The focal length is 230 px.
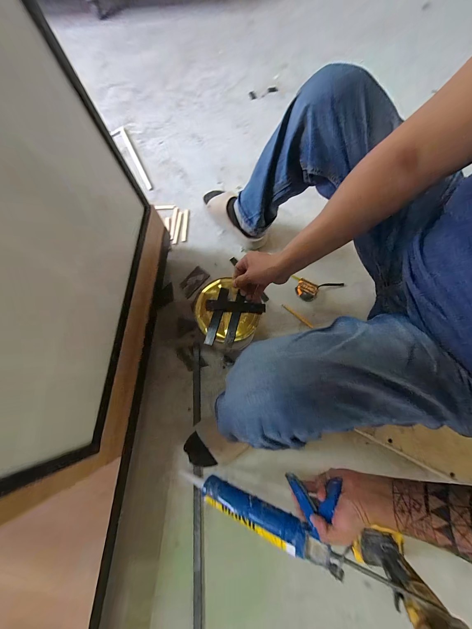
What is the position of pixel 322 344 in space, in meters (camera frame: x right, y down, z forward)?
(0.095, 0.033, 0.253)

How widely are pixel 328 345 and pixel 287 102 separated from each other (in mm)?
1218

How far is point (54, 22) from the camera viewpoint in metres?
1.182

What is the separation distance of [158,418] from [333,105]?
2.683ft

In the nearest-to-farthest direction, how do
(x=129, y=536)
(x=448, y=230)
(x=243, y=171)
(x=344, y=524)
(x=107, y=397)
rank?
1. (x=448, y=230)
2. (x=344, y=524)
3. (x=107, y=397)
4. (x=129, y=536)
5. (x=243, y=171)

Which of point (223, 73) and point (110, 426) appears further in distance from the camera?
point (223, 73)

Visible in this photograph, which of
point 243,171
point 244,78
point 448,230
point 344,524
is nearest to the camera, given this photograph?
point 448,230

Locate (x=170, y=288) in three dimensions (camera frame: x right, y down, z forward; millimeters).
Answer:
(-223, -89, 787)

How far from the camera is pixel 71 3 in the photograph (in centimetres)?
111.5

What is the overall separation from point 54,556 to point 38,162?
2.911ft

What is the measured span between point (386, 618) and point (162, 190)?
1.438 m

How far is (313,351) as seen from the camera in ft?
0.787

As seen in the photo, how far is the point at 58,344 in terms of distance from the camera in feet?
2.375

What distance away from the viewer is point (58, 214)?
58.2 centimetres

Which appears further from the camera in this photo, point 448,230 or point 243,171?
point 243,171

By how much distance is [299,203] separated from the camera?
2.729ft

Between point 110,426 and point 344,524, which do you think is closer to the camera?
point 344,524

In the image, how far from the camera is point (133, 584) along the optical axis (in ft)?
1.953

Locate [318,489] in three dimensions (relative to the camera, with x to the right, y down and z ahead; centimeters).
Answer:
(14.7, 31.1, 40.9)

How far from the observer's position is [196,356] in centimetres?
73.3

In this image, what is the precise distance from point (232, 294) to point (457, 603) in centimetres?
110.1

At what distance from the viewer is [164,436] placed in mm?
687

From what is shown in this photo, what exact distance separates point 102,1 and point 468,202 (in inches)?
74.64
